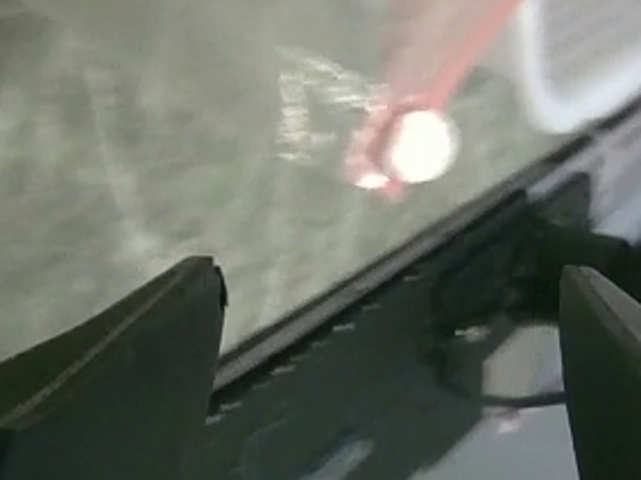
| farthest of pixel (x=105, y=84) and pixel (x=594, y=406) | pixel (x=105, y=84) |
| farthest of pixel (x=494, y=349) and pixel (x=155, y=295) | pixel (x=494, y=349) |
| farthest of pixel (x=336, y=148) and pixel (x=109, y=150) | pixel (x=336, y=148) |
